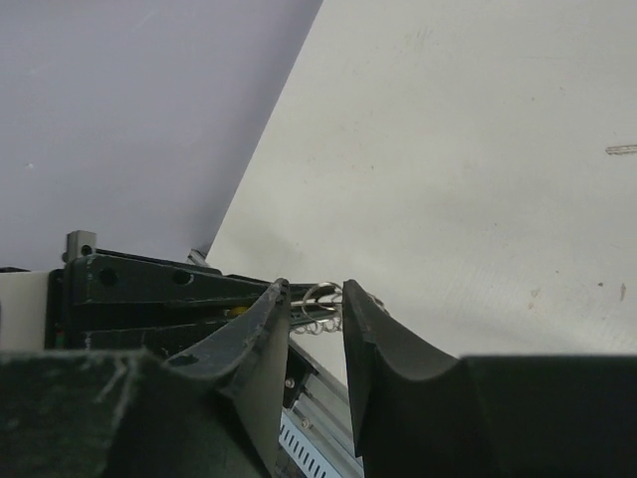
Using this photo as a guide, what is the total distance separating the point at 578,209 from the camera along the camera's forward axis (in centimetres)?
36.6

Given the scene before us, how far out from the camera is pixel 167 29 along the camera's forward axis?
63.7 cm

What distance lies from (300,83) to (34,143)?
1.446 ft

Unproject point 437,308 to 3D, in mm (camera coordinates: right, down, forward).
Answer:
(131, 74, 433)

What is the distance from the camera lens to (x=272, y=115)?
74.6 cm

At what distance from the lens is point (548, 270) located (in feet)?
1.21

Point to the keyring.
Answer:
[321, 297]

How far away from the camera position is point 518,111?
430 mm

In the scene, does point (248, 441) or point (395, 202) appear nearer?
point (248, 441)

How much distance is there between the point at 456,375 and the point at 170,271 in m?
0.17

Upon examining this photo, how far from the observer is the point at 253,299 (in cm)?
19.6

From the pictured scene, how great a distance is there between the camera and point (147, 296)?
0.17 m

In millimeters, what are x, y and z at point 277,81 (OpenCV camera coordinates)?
(-89, -332, 800)

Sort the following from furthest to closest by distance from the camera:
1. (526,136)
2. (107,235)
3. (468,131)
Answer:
(107,235) → (468,131) → (526,136)

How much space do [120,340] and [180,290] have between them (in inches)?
1.30

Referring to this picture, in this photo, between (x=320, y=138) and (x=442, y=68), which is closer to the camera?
(x=442, y=68)

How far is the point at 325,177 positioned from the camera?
1.979ft

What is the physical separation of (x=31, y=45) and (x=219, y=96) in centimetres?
29.0
